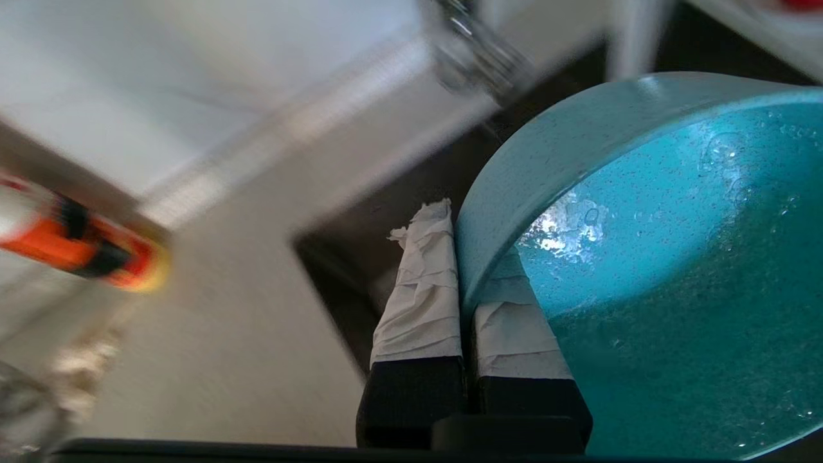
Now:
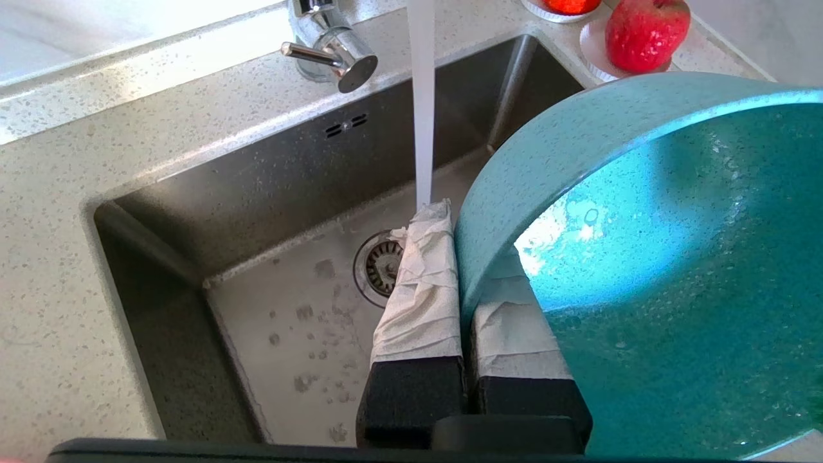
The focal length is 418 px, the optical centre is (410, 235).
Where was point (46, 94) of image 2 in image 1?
[249, 151]
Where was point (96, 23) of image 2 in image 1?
[281, 86]
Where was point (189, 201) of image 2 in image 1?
[360, 223]
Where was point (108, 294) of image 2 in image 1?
[322, 311]
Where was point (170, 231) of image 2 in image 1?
[345, 250]
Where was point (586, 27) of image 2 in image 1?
out of view
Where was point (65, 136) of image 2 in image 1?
[262, 182]
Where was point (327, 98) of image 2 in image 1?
[471, 112]
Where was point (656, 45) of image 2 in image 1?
out of view
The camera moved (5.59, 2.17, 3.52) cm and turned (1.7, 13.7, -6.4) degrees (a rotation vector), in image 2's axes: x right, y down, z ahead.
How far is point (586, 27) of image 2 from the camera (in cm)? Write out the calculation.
Match in image 1: out of view, so can't triangulate
Depth ≈ 47.3 cm
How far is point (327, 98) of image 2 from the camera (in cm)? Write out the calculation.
Match in image 1: (471, 112)
Lens distortion: small
With the camera's turn undone = (471, 112) rotated by (-1.7, -13.7, 6.4) degrees = (383, 128)
Parallax in x = 383 − 327 = 56 px
Pixels from centre = 383 − 410 = -27 px
Depth = (focal length × move right − pixels from centre × move ahead) / parallax = (418 × 5.59 − (-27) × 3.52) / 56 = (2336.62 − (-95.04)) / 56 = 2431.66 / 56 = 43.4 cm
